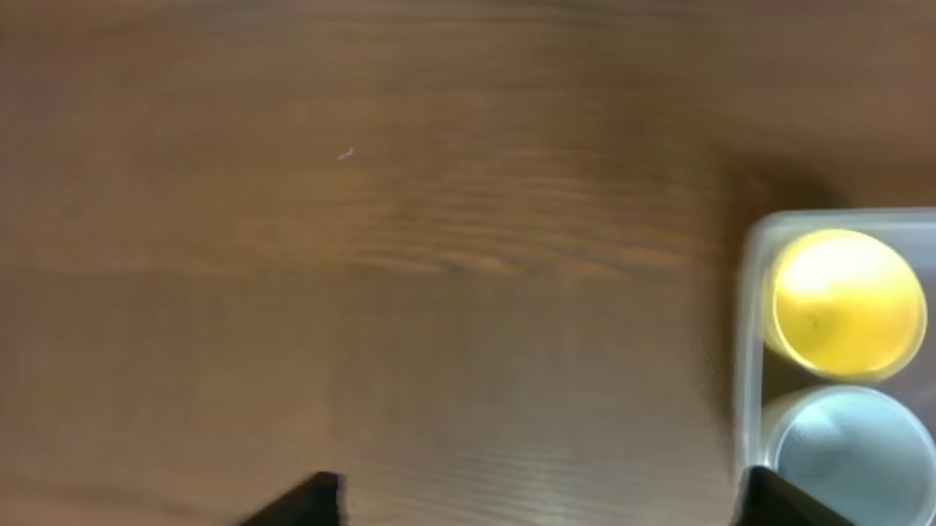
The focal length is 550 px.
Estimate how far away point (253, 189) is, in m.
0.451
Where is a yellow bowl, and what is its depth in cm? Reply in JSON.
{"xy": [843, 299], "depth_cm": 33.5}
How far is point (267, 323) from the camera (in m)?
0.437
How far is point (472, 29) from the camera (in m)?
0.432
